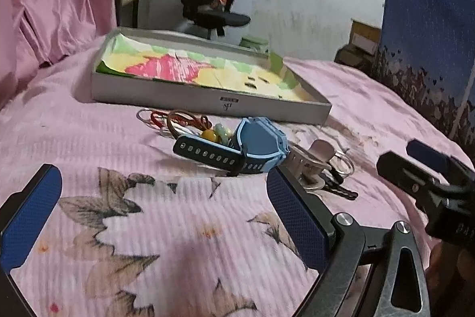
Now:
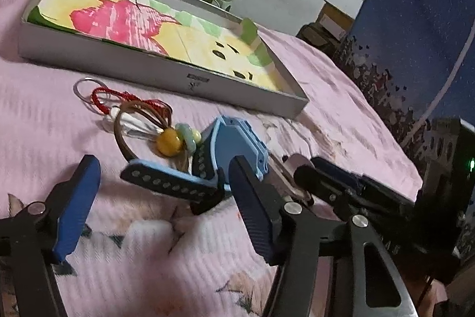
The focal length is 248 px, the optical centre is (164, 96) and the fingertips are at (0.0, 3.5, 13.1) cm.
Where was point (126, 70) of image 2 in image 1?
[174, 101]
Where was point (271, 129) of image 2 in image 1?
[300, 133]
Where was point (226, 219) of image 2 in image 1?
[254, 180]
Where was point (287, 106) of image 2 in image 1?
[313, 113]
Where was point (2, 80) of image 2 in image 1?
[84, 111]
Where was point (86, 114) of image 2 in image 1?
[148, 128]
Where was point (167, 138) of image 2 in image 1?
[206, 135]
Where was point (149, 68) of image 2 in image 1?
[191, 98]
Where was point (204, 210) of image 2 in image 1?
[236, 175]
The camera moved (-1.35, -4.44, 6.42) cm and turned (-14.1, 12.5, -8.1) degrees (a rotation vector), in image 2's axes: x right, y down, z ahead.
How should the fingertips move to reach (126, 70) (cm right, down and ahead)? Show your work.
Same point in image 1: (174, 101)
Lens distortion: small
With the camera's turn undone = (174, 101) rotated by (14.1, -12.5, 8.1) degrees = (123, 36)
Disparity in y = 36 - 70 = -34 px
Pixels from centre = 36 - 96 = -60 px
Depth = (focal length * move down - pixels from centre * move ahead) / disparity = (248 * (-4.44) - (-60) * 6.42) / (-34) = (-1101.12 - (-385.2)) / (-34) = -715.92 / (-34) = 21.1 cm
Right of the camera = (x - centre x) * depth / focal length = (126 - 164) * 21.1 / 248 = -3.2 cm
Down from the camera = (y - centre y) * depth / focal length = (70 - 96) * 21.1 / 248 = -2.2 cm
From the fingertips = (right, down, depth) - fingertips = (-3.2, -2.2, 21.1) - (0.0, 3.5, 13.1) = (-3.2, -5.7, 8.0) cm
Between the fingers? no
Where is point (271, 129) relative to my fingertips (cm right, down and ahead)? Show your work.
Same point in image 1: (300, 133)
Lens distortion: too large to triangulate
Depth by eye: about 25.9 cm
Right of the camera: about 12.1 cm
Down from the camera: about 3.7 cm
From the fingertips = (right, down, depth) - fingertips = (12.1, 3.7, 25.9) - (0.0, 3.5, 13.1) = (12.1, 0.2, 12.8) cm
Between the fingers? no
